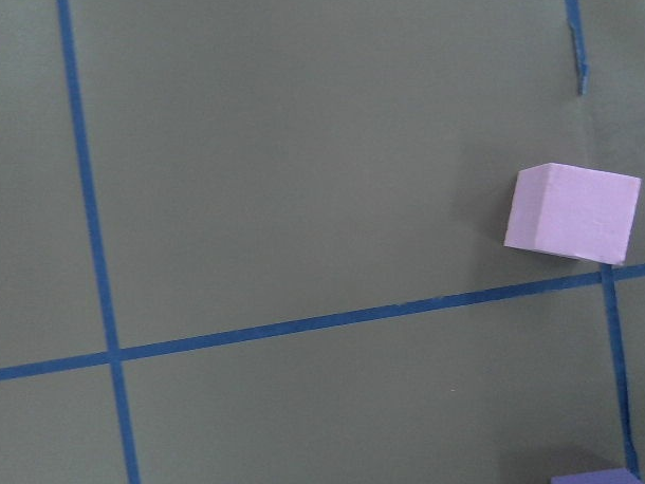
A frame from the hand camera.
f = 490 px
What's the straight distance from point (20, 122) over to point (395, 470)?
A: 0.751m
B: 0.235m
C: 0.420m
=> C
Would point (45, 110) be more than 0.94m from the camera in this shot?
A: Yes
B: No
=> B
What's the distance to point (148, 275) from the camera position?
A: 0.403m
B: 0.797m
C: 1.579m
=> A
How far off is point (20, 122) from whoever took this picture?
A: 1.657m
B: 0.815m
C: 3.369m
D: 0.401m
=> D
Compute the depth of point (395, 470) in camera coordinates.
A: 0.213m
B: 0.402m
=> B
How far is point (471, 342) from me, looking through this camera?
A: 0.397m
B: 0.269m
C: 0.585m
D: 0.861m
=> A
